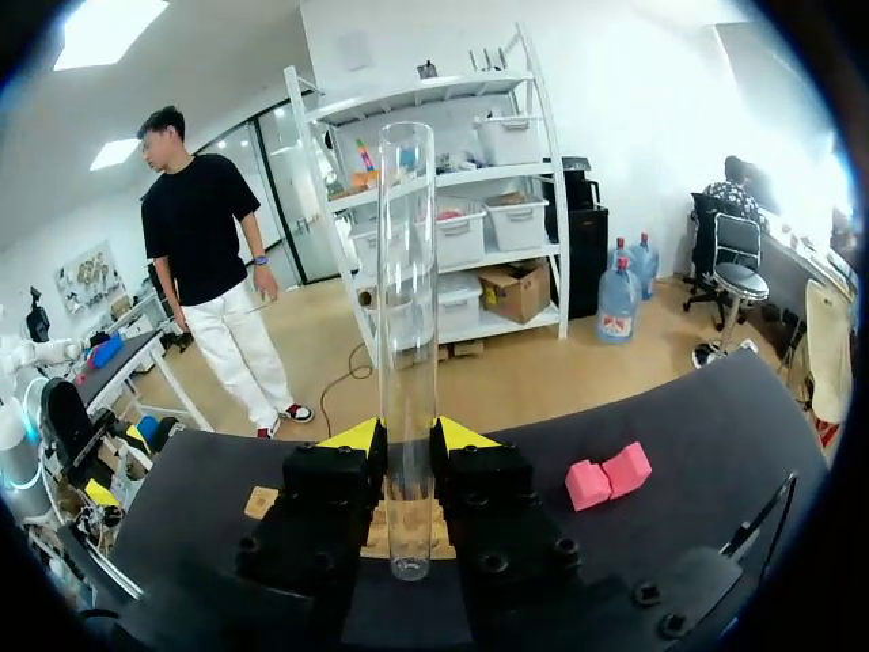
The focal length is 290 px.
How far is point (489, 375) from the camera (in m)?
1.476
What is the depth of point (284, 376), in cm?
141.6
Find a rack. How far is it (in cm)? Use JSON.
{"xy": [427, 101], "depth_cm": 131.1}
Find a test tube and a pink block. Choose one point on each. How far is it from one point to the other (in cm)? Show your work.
Test tube: at (405, 186), depth ≈ 9.0 cm
Pink block: at (587, 482), depth ≈ 20.4 cm
Difference across the image ≈ 26.2 cm
Depth difference = 20.4 - 9.0 = 11.4 cm
Distance = √(difference across the image² + depth difference²) = √(26.2² + 11.4²) = 28.6 cm
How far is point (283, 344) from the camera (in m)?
2.292
